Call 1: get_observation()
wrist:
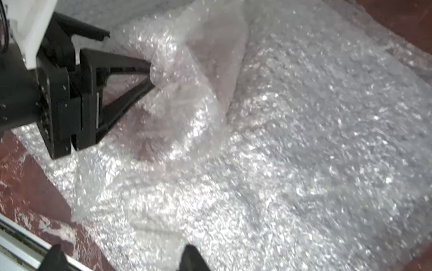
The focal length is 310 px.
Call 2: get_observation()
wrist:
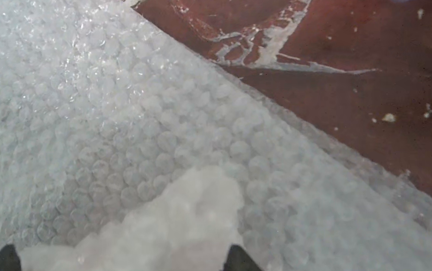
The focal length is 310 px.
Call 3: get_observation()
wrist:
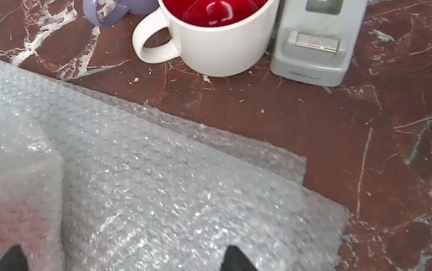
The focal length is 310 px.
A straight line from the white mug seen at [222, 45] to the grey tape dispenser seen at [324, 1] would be 9 cm long.
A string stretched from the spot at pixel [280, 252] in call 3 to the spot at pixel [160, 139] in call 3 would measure 11 cm.
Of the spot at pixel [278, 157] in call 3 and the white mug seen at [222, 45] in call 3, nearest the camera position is the white mug seen at [222, 45] in call 3.
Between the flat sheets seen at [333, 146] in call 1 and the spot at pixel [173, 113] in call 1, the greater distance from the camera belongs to the flat sheets seen at [333, 146] in call 1.
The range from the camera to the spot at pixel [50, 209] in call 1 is 35 cm.
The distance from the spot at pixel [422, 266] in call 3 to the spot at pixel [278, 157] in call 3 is 10 cm.
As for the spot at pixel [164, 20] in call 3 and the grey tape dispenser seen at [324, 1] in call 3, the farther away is the grey tape dispenser seen at [324, 1] in call 3.
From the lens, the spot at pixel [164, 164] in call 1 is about 23 cm away.
